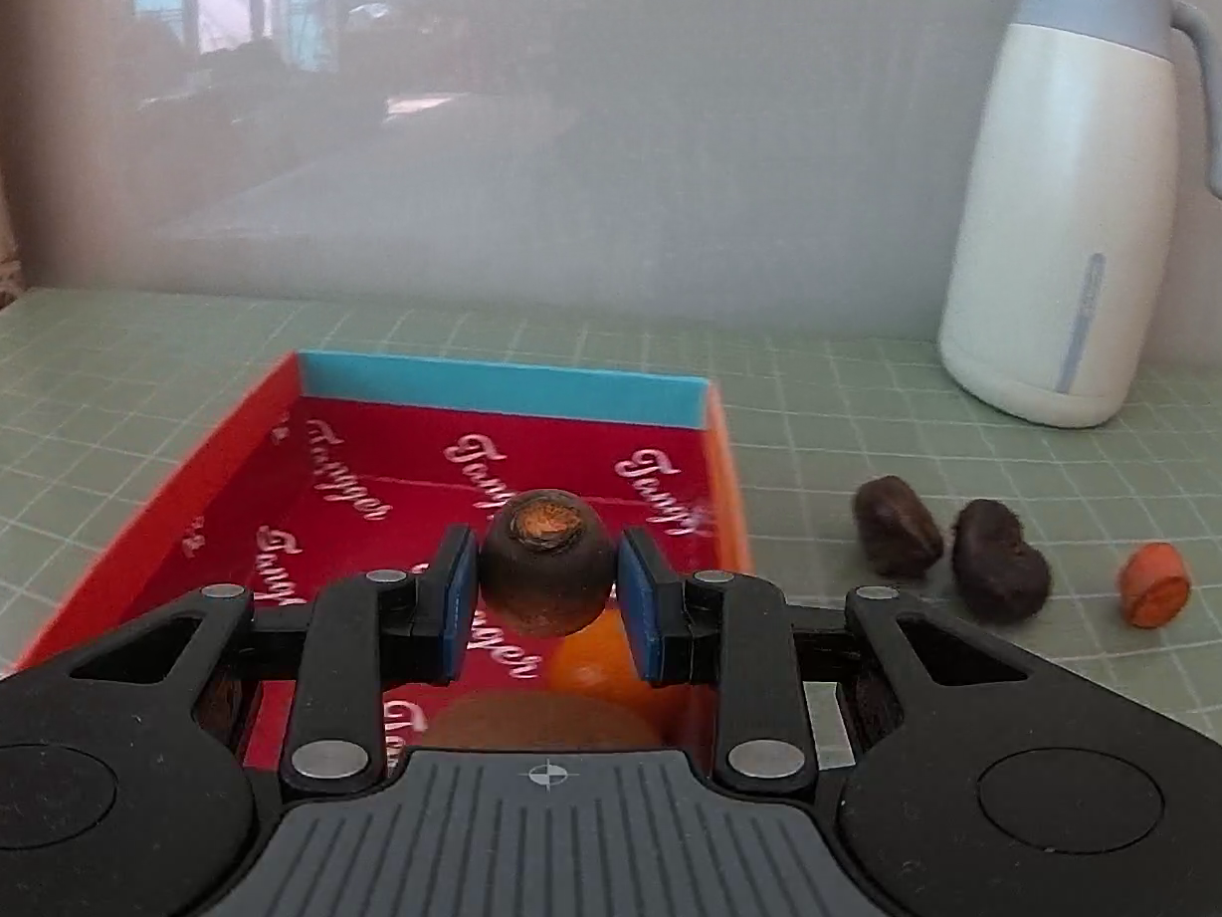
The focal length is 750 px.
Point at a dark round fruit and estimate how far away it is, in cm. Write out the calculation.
Pixel: (543, 560)
Opposite edges: (547, 490), (547, 637)
Size in the image = 637 - 490 = 147 px
True size ≈ 2.8 cm
Distance = focal length × true size / size in the image = 750 × 2.8 / 147 = 14.3 cm
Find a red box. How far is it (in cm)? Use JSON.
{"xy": [172, 506], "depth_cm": 20.3}
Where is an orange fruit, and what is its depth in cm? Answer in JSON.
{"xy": [593, 664], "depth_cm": 18.2}
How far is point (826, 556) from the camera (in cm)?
26.7
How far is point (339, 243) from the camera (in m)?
0.514
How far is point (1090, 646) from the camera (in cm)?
20.7
